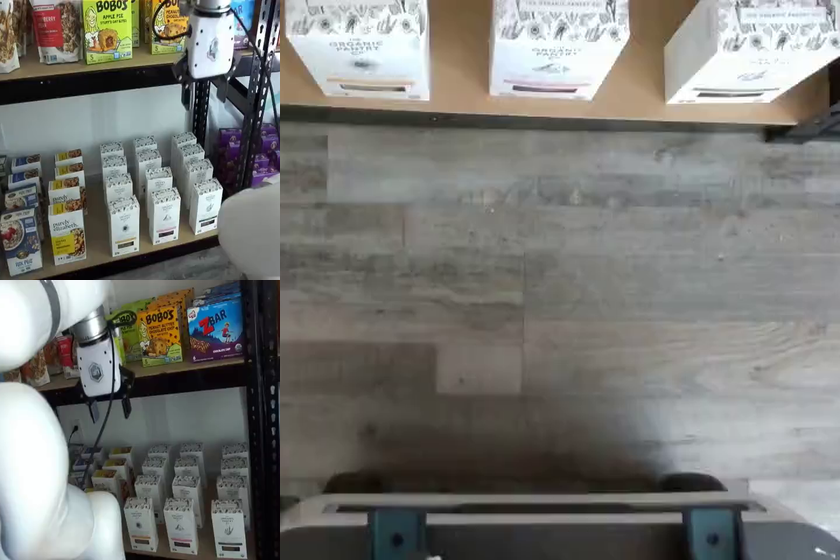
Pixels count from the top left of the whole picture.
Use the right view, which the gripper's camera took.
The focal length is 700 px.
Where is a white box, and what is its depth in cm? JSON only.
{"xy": [357, 47], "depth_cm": 65.3}
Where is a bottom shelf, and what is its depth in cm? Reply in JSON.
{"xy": [460, 69], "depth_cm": 81.1}
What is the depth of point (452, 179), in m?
0.880
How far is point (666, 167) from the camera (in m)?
0.887
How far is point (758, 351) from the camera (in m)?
0.883
